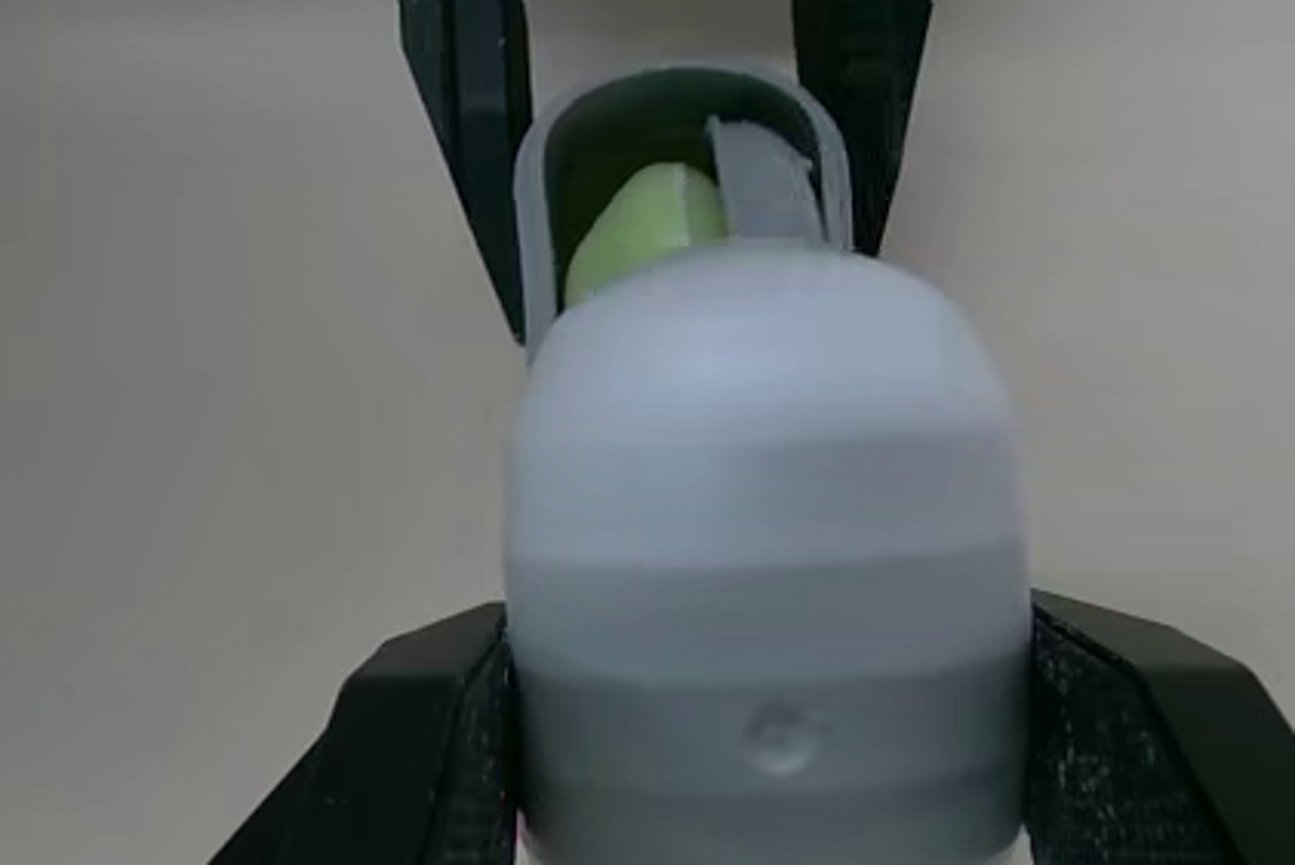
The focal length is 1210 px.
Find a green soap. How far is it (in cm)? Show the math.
Position in the image: (665, 207)
Edge pixels: (575, 250), (716, 190)
Apparent span = sqrt((716 - 575)^2 + (250 - 190)^2) = 153 px
Actual span: about 1.8 cm
Depth = focal length * actual span / apparent span = 1210 * 1.8 / 153 = 14.2 cm
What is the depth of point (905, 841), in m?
0.086
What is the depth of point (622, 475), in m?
0.083
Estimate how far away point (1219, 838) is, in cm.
6.3
